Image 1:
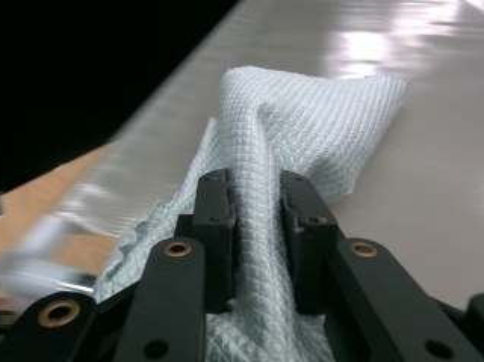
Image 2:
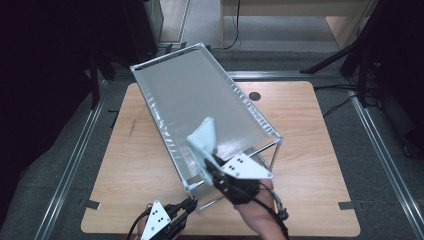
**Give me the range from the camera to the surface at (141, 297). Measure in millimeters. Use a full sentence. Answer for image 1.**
In camera coordinates, the surface at (141, 297) has a depth of 55 mm.

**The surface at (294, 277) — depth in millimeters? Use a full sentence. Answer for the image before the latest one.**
In camera coordinates, the surface at (294, 277) has a depth of 77 mm.

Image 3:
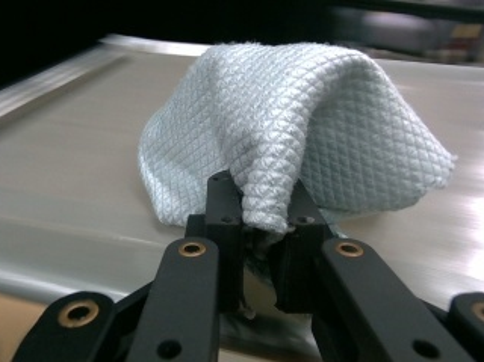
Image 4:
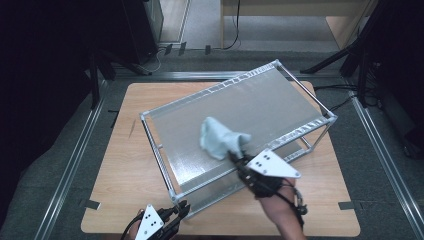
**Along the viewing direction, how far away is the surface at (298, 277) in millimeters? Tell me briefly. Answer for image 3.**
The camera depth at the surface at (298, 277) is 81 mm.

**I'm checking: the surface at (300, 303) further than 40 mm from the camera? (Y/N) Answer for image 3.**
Y.

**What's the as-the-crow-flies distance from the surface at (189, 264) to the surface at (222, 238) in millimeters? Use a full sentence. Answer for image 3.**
The surface at (222, 238) lies at a distance from the surface at (189, 264) of about 14 mm.

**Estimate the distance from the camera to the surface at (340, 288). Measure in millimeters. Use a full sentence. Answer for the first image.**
The z-distance from the camera to the surface at (340, 288) is 66 mm.

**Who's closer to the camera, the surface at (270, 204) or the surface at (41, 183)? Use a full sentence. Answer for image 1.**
Between the surface at (270, 204) and the surface at (41, 183), the one that comes first in depth is the surface at (270, 204).

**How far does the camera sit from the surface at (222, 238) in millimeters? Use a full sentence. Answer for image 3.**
The surface at (222, 238) has a depth from the camera of 78 mm.

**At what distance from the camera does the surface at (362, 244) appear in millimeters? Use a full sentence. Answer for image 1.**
The range from the camera to the surface at (362, 244) is 73 mm.

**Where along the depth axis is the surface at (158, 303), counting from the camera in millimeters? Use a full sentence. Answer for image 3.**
The distance between the lens and the surface at (158, 303) is 55 mm.

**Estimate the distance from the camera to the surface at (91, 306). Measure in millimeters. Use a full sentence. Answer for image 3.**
The surface at (91, 306) appears at a camera distance of 56 mm.

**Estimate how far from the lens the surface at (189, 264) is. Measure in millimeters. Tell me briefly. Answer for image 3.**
The surface at (189, 264) is at a depth of 65 mm.

